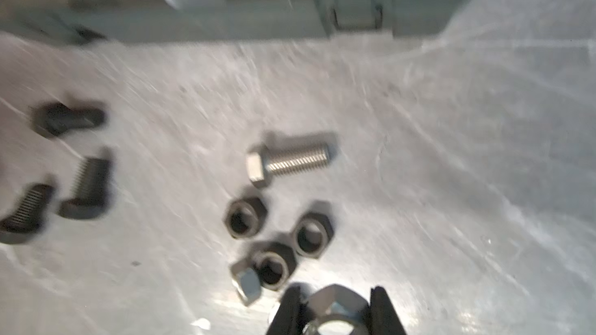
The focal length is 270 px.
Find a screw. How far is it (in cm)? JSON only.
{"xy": [267, 164], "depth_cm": 16.6}
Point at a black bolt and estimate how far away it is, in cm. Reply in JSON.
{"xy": [20, 226], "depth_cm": 20.4}
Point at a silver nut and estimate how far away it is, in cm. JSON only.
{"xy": [245, 280], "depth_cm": 16.5}
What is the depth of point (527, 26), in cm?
16.0
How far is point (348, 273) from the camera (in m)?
0.176
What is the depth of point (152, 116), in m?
0.203
